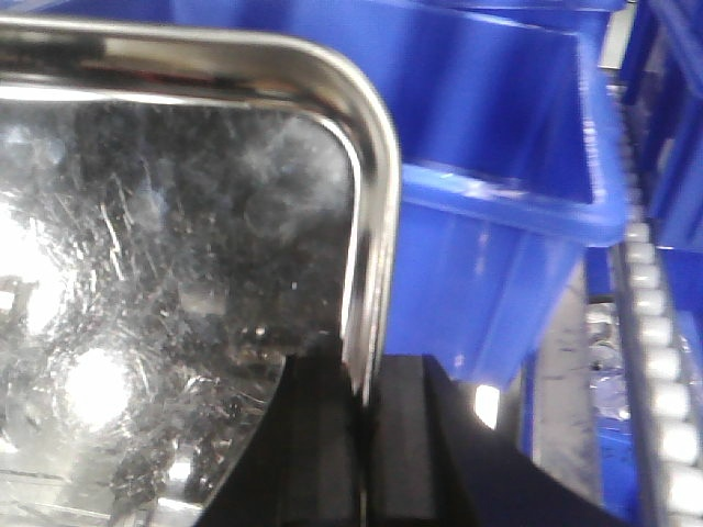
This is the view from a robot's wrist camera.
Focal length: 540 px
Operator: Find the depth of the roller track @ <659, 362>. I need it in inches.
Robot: Close to 16.9 in.
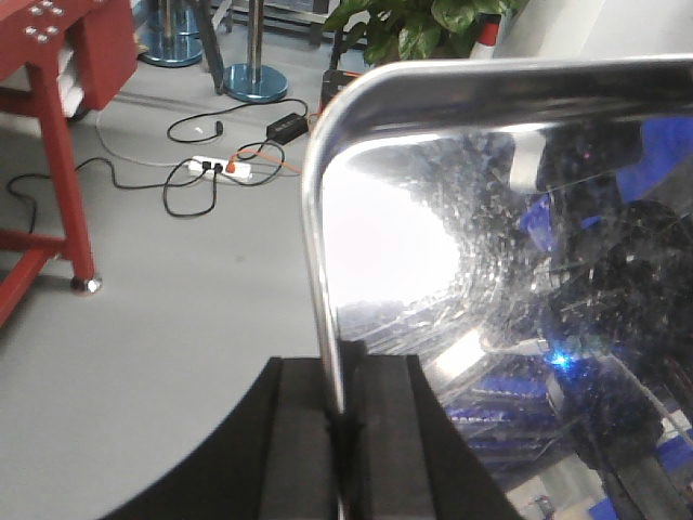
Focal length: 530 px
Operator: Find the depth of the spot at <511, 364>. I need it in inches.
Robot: Close to 7.3 in.
